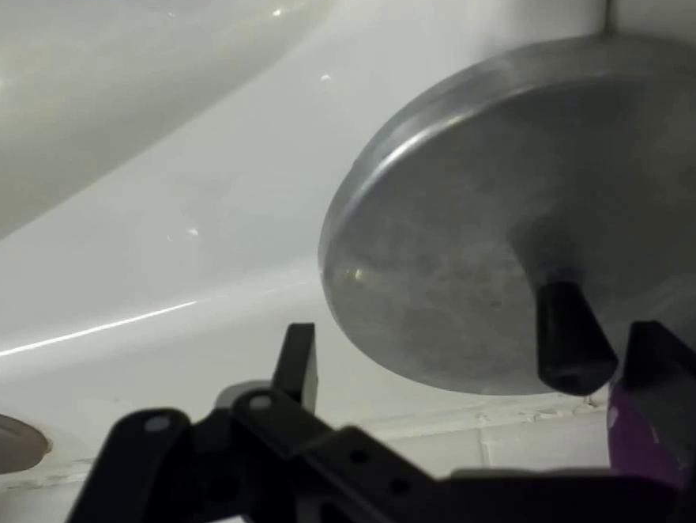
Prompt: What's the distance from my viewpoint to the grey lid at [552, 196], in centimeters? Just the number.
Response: 16.0

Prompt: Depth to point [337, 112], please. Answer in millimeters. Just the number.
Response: 283

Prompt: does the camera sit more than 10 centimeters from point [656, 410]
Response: yes

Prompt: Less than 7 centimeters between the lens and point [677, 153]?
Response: no

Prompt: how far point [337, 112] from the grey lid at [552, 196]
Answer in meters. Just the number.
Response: 0.148

